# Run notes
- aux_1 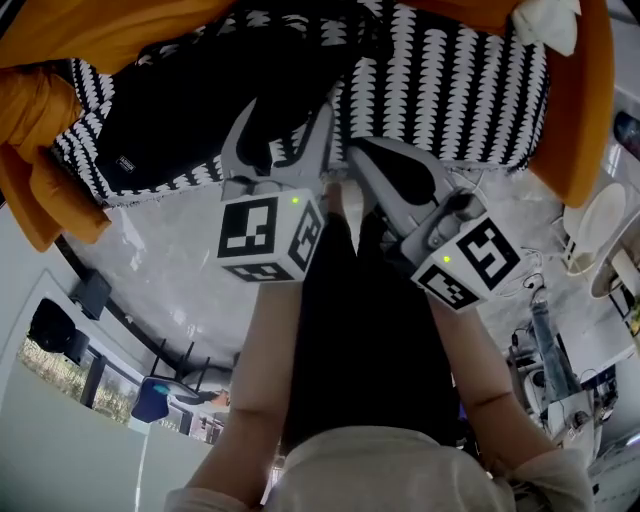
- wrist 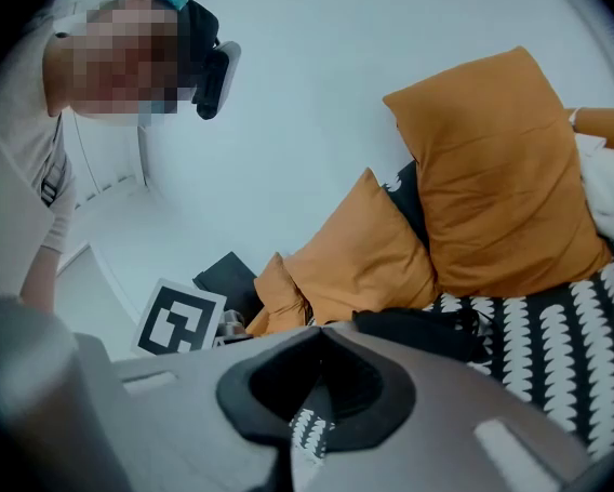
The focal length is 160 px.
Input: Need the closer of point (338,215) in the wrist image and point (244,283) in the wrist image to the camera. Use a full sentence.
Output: Looking at point (338,215) in the wrist image and point (244,283) in the wrist image, the camera sits closer to point (338,215) in the wrist image.
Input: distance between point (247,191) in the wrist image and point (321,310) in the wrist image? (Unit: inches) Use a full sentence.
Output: The direct distance between point (247,191) in the wrist image and point (321,310) in the wrist image works out to 27.3 in.
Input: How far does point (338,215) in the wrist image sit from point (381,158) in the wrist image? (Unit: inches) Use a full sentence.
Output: Point (338,215) in the wrist image lies at a distance from point (381,158) in the wrist image of about 8.9 in.
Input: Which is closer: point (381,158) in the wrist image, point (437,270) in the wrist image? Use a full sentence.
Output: Between point (437,270) in the wrist image and point (381,158) in the wrist image, the nearer to the camera turns out to be point (437,270) in the wrist image.
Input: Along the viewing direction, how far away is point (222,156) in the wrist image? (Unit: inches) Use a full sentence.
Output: The picture puts point (222,156) in the wrist image at a depth of 30.9 in.
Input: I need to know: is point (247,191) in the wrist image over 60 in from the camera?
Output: No.
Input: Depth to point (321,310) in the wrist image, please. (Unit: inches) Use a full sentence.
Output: Point (321,310) in the wrist image is at a depth of 22.3 in.
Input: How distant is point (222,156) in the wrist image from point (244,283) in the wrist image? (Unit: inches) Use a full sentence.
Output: As the crow flies, point (244,283) in the wrist image to point (222,156) in the wrist image is 36.9 in.
